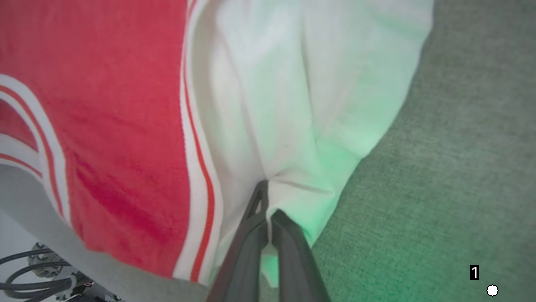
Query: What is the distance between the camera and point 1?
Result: 0.066m
